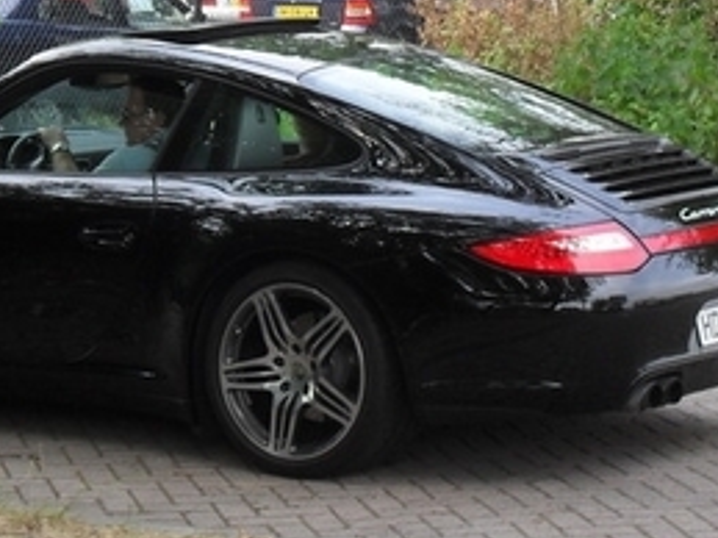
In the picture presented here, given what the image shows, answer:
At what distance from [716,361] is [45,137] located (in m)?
2.57

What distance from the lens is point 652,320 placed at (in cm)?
839

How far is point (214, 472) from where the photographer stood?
882cm

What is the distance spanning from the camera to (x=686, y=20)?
18231mm

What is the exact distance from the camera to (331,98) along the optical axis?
895 cm

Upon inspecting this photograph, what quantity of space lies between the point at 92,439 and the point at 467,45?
32.7ft

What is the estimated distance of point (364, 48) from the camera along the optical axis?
9.78 metres

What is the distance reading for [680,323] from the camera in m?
8.50

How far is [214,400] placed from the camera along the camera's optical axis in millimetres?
8813

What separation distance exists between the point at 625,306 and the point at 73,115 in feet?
7.48

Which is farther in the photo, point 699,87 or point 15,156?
point 699,87

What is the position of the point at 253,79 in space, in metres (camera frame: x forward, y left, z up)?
(9.09, 0.37, 0.67)

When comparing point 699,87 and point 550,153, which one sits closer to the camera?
point 550,153

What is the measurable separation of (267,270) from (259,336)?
0.75 feet

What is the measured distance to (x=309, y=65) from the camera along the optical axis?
927 cm

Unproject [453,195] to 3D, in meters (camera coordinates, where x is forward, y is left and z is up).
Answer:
(8.52, -0.31, 0.24)

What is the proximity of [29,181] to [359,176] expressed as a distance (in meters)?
1.26

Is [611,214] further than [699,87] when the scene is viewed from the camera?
No

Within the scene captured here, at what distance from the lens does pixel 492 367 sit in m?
8.33

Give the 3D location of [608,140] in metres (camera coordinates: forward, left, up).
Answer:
(9.23, -0.88, 0.46)

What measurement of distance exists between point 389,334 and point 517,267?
1.57 feet
